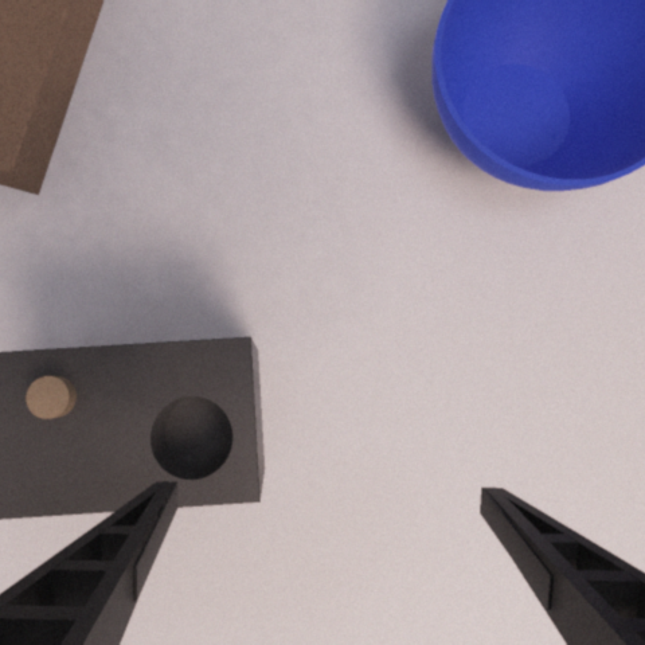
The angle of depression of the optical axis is 82°.
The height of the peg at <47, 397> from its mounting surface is 0.7 cm.
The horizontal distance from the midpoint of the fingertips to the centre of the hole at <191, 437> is 4.3 cm.
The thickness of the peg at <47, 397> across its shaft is 1.4 cm.
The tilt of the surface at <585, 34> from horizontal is 56°.
